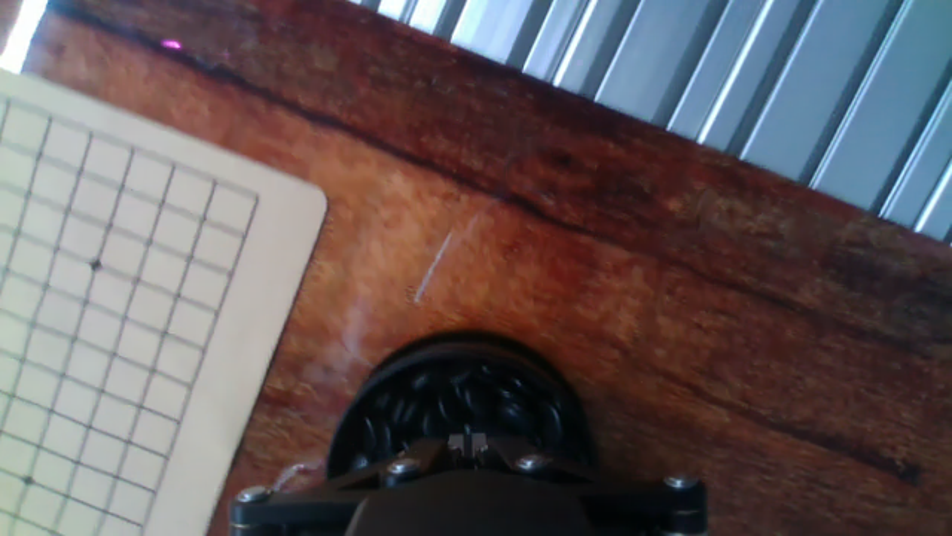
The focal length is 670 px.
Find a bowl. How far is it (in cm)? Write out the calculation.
Position in the image: (463, 390)
Opposite edges: (349, 407), (575, 395)
Size in the image = sqrt((575 - 349)^2 + (407 - 395)^2) = 226 px
Real size ≈ 10.9 cm
Distance = focal length * real size / size in the image = 670 * 10.9 / 226 = 32.3 cm
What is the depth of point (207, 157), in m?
0.358
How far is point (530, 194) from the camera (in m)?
0.353
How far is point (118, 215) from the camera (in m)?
0.364
